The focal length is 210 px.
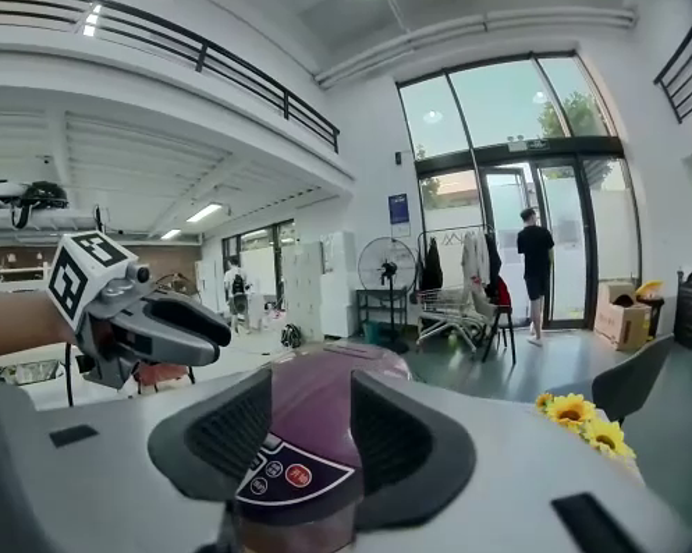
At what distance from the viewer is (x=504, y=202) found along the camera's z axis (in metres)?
2.697

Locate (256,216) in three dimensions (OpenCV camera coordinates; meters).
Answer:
(-2.134, -1.464, 4.690)

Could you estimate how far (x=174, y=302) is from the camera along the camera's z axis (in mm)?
190

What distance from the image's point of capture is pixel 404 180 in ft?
10.281

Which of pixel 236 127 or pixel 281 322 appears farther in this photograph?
pixel 281 322

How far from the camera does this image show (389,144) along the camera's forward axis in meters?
3.180

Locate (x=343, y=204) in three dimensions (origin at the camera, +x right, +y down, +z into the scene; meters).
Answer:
(-0.031, -1.290, 3.652)

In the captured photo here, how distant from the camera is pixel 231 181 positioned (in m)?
2.915

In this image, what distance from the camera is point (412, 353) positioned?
251.8 centimetres

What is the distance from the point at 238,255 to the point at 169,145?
374.9 cm

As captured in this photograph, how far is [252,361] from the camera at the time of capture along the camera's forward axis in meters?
2.919

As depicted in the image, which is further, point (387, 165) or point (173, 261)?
point (173, 261)

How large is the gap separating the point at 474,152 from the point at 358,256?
2485mm

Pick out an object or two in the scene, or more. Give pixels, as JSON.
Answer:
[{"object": "cooker", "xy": [309, 403]}]

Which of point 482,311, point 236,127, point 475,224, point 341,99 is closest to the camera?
point 236,127

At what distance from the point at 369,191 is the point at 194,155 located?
2.665 m

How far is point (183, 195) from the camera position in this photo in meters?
2.905

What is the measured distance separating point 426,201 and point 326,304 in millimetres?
2306
